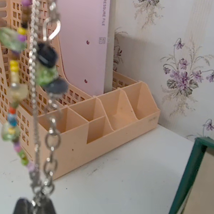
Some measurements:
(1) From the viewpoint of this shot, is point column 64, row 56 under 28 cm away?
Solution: No
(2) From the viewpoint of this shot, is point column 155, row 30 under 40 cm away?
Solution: No
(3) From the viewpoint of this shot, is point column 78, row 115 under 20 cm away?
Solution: No
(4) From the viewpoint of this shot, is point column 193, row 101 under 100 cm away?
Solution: Yes
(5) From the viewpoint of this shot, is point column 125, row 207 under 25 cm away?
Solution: No
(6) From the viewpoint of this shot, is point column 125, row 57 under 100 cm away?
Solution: Yes
